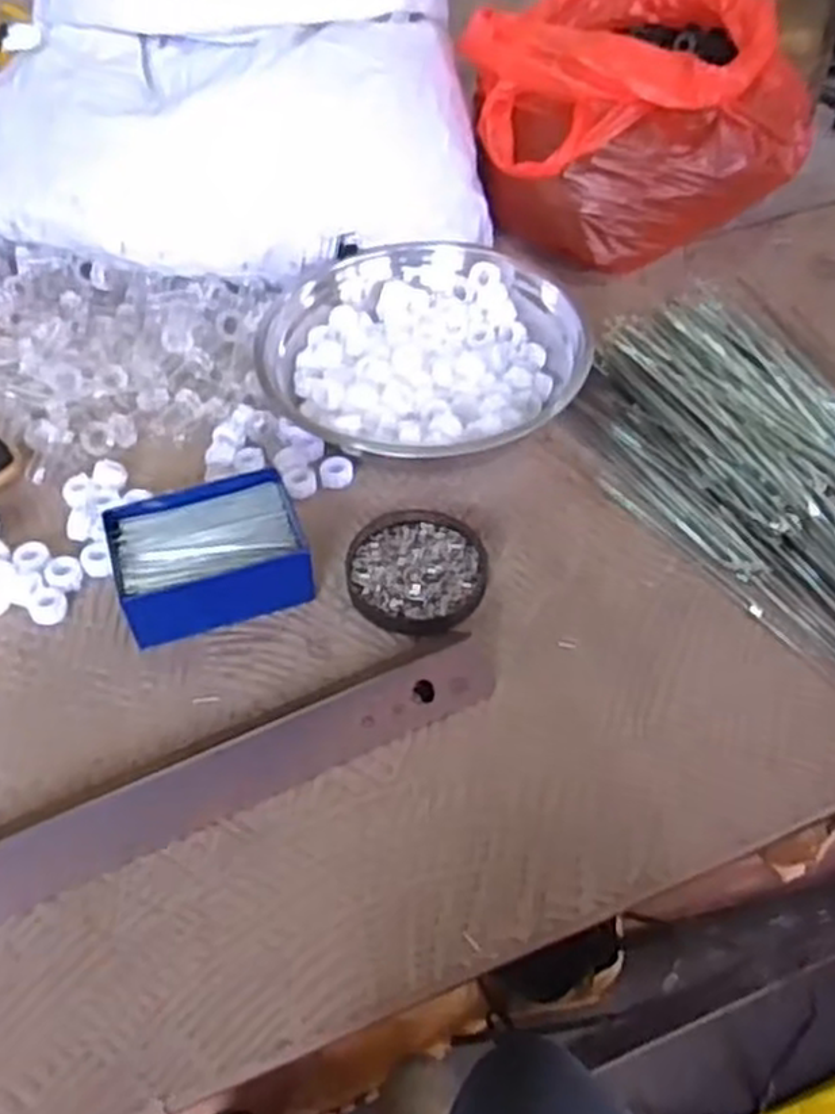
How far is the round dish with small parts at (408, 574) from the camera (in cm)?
59.7
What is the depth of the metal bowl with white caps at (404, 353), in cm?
67.4
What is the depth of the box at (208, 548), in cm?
58.4
